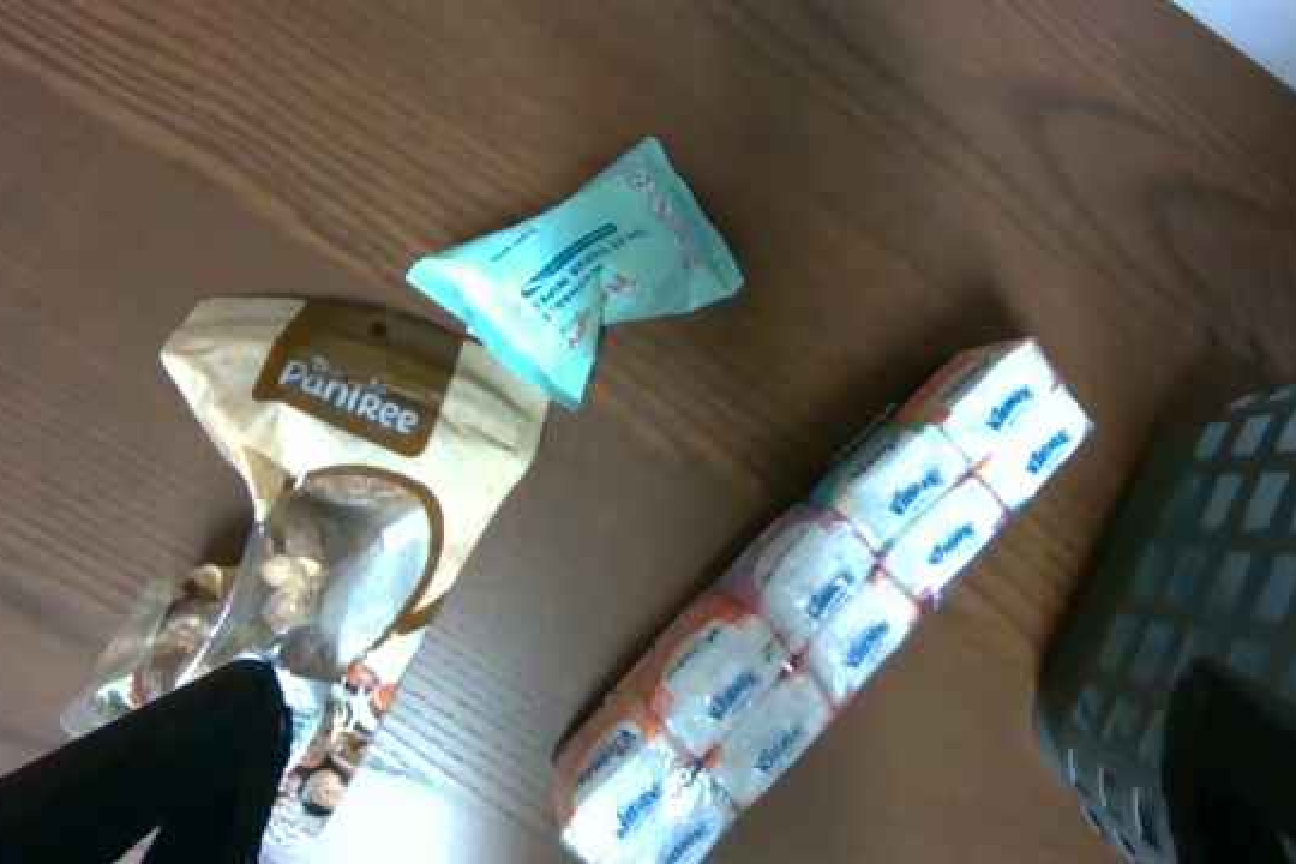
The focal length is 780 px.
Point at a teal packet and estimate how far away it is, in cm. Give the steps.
Location: (615, 260)
Edges: (484, 343), (697, 203)
Size in the image = sqrt((697 - 484)^2 + (343 - 203)^2) = 255 px
True size ≈ 11.6 cm
Depth = focal length * true size / size in the image = 780 * 11.6 / 255 = 35.5 cm
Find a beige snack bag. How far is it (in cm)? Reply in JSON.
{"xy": [370, 421], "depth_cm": 31.0}
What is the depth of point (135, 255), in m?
0.34
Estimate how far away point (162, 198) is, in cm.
34.0
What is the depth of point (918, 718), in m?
0.38
